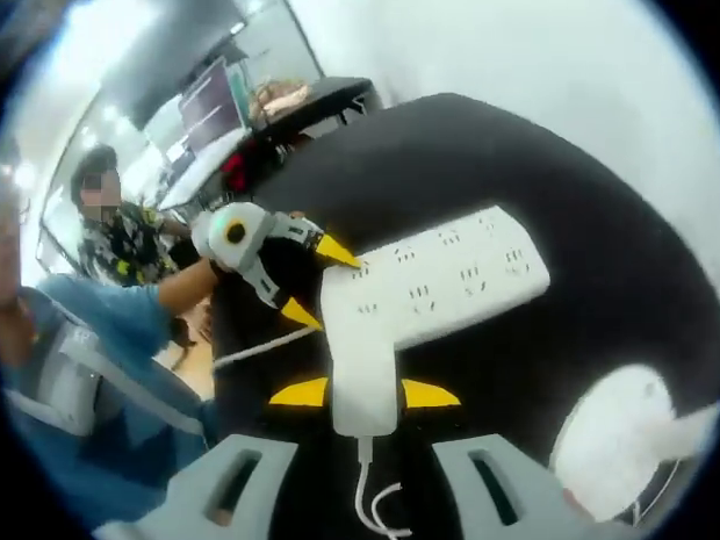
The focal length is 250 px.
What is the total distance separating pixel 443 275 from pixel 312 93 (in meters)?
1.51

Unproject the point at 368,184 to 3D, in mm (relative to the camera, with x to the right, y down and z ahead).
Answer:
(13, -135, 372)

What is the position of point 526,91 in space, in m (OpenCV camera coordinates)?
(0.343, -0.373, 0.319)

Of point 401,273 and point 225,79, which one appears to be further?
point 225,79

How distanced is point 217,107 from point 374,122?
17.53 inches

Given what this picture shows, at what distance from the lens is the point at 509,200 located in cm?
26.1

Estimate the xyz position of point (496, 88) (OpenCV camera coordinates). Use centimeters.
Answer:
(32.0, -43.1, 39.8)

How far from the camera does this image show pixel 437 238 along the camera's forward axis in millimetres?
223

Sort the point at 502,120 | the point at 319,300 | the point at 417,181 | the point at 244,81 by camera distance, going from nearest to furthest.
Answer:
the point at 319,300 → the point at 417,181 → the point at 502,120 → the point at 244,81

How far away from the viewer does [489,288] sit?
0.602ft

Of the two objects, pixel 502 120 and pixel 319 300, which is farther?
pixel 502 120

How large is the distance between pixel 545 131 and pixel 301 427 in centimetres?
55.9

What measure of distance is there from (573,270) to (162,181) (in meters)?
2.75

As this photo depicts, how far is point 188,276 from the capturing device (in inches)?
13.84

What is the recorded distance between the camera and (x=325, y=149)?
1.720ft

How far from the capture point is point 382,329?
0.642 ft

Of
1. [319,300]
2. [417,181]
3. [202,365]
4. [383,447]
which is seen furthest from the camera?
[202,365]

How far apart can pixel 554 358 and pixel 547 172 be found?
0.27m

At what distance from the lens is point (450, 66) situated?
0.49 m

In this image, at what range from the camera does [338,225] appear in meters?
0.34

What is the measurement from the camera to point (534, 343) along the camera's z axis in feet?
0.54

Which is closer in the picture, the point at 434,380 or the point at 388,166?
the point at 434,380

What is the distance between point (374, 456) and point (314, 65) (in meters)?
2.72
